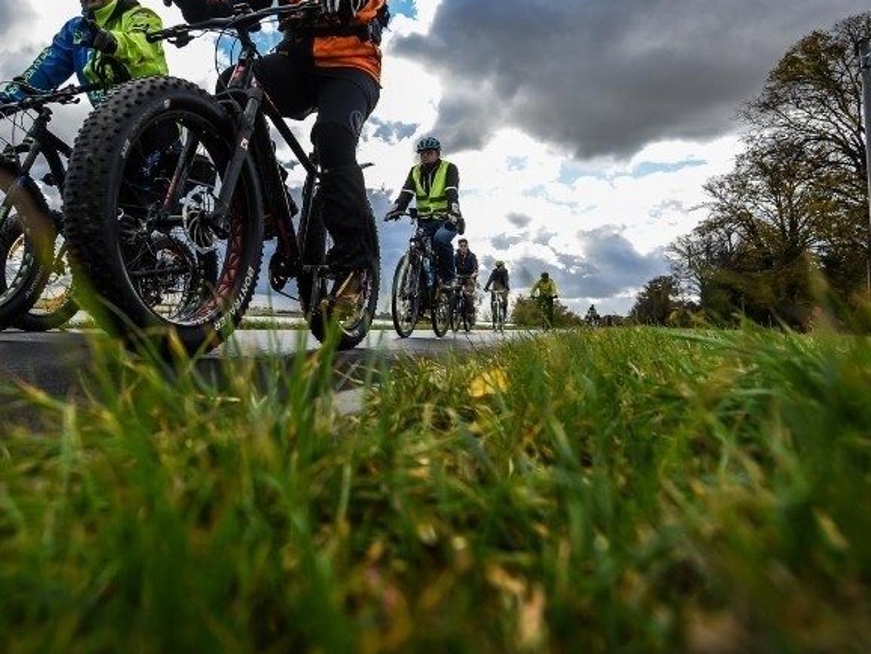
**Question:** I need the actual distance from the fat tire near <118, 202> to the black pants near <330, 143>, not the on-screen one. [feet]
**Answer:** 2.9

